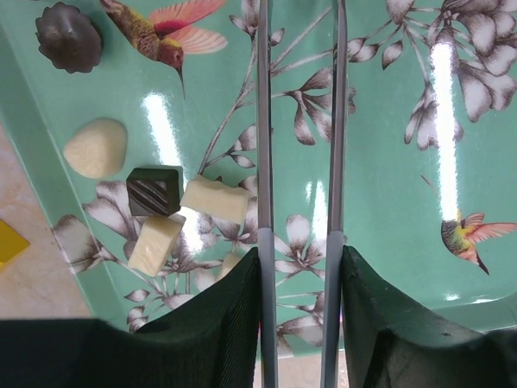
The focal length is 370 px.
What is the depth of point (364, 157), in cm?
21.5
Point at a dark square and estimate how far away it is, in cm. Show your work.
Location: (152, 183)
Edge pixels: (153, 168), (153, 215)
Size in the image = 215 - 168 = 47 px
Actual size ≈ 2.7 cm
Depth = focal length × actual size / size in the image = 370 × 2.7 / 47 = 21.3 cm
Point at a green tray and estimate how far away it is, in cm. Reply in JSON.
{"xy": [501, 155], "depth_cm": 21.4}
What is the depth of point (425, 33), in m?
0.19
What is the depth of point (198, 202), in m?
0.21
